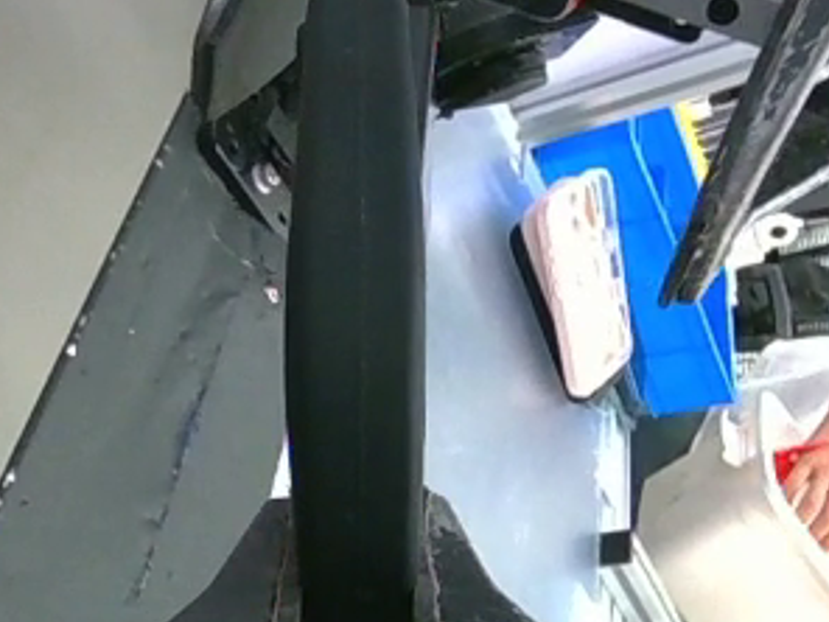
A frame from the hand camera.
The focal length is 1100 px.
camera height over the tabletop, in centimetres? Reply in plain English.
It's 24.0 cm up.

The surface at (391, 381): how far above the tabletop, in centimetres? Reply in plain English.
It's 20.1 cm up.

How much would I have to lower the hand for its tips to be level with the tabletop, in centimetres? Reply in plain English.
I'd estimate 17.0 cm.

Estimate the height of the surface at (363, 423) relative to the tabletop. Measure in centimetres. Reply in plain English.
It's 19.7 cm up.

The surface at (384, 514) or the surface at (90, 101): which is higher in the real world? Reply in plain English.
The surface at (384, 514) is higher.

